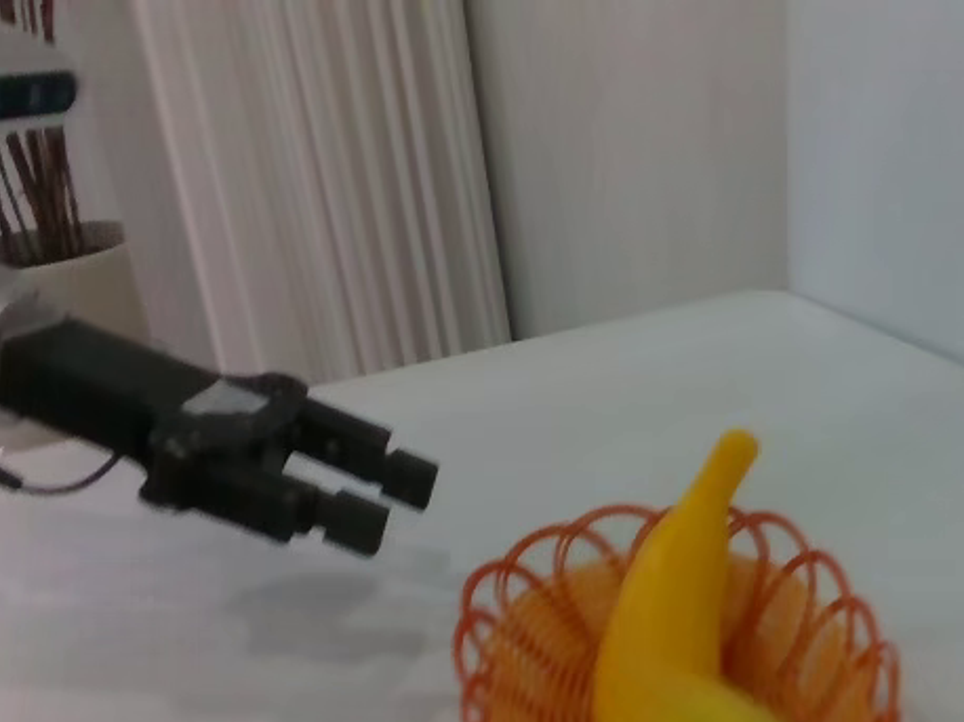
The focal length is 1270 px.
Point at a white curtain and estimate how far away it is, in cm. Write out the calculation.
Position in the image: (327, 171)
Edges: (178, 198), (480, 154)
Apparent span = √((480 − 178)² + (198 − 154)²) = 305 px
Actual span ≈ 31.8 cm
Distance from the camera = focal length × actual span / apparent span = 1270 × 31.8 / 305 = 132.4 cm
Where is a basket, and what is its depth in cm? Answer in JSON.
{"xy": [518, 697], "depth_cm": 38.9}
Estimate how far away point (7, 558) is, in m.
0.563
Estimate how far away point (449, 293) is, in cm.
146.0
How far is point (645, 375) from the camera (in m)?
0.708
